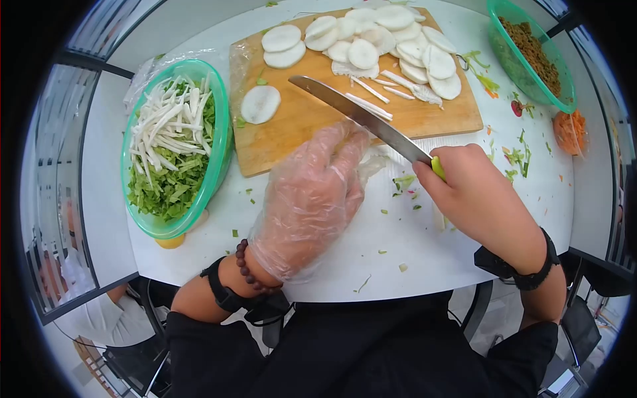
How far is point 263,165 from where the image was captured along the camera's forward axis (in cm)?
22.6

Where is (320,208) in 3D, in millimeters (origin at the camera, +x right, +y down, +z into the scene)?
(-8, -2, 163)

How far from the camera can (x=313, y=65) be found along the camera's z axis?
0.202 meters

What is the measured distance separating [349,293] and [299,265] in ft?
0.362

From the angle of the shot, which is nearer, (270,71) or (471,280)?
(270,71)

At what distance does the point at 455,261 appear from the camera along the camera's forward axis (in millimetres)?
233

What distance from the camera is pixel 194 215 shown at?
0.179m

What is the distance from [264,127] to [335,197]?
0.133m

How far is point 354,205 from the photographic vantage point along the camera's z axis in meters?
0.198

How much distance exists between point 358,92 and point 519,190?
278mm

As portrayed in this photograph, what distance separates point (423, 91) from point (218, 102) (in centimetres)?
22.7

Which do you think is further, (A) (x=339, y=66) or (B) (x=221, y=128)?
(A) (x=339, y=66)

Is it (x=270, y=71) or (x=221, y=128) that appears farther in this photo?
(x=270, y=71)

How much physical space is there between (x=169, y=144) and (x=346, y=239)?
0.233 m

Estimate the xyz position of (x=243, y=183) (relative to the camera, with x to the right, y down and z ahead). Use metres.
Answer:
(-0.112, -0.036, 0.247)

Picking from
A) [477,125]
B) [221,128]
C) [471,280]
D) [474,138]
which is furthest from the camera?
[471,280]

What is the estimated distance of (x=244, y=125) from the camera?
220mm

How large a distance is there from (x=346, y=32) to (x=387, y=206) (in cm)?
22.2

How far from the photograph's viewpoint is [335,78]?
20.2 cm

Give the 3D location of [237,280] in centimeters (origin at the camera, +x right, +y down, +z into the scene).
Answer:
(-10.4, 7.8, 20.2)

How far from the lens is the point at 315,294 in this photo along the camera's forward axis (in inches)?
10.17

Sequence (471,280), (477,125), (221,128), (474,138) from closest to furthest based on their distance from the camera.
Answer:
(221,128), (477,125), (474,138), (471,280)

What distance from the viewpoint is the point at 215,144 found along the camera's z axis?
167mm
